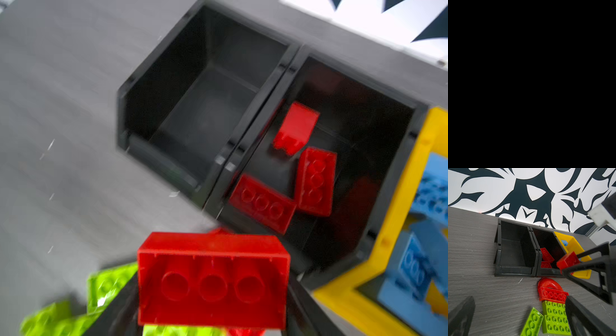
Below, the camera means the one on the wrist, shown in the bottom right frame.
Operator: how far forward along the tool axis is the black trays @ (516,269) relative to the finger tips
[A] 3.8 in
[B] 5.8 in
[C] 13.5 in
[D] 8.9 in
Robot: [B] 5.8 in
